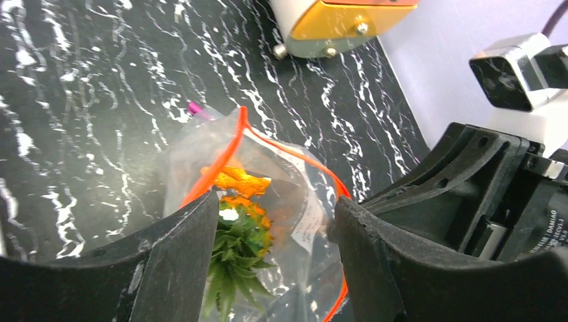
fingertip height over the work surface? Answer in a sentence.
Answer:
The fingertips are 29.7 cm off the work surface.
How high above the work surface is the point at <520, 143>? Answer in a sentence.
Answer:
Measured up from the work surface, the point at <520, 143> is at 36.0 cm.
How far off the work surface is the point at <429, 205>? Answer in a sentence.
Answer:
Measured up from the work surface, the point at <429, 205> is at 31.3 cm.
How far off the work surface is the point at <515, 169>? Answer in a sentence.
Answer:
Measured up from the work surface, the point at <515, 169> is at 35.4 cm.
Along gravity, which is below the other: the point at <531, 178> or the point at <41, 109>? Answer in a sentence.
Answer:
Of the point at <531, 178> and the point at <41, 109>, the point at <41, 109> is lower.
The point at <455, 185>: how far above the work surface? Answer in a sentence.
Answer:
Measured up from the work surface, the point at <455, 185> is at 33.1 cm.
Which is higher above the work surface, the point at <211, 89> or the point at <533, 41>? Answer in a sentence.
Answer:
The one that's higher is the point at <533, 41>.
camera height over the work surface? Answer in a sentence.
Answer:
The lens's height over the work surface is 43.0 cm.
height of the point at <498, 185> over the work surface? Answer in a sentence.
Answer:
The point at <498, 185> is 34.7 cm above the work surface.
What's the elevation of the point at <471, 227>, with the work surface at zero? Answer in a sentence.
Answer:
Relative to the work surface, the height of the point at <471, 227> is 33.0 cm.
